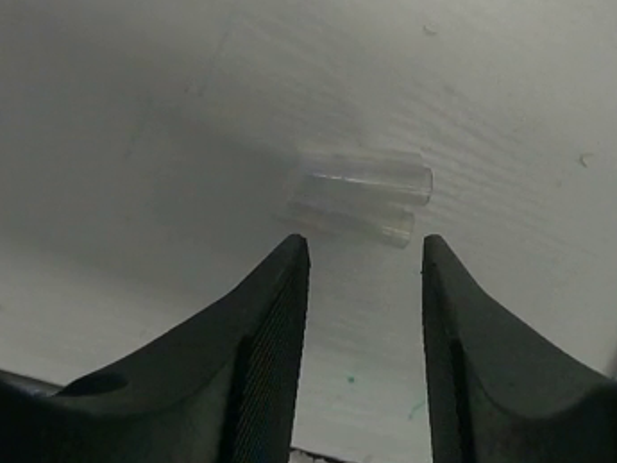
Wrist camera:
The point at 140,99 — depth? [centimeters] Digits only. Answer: 16.0
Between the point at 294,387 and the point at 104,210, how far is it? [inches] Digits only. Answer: 2.8
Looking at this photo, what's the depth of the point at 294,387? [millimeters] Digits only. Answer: 128
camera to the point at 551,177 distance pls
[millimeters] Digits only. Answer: 181
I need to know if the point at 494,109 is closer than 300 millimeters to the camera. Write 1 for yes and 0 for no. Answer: 1
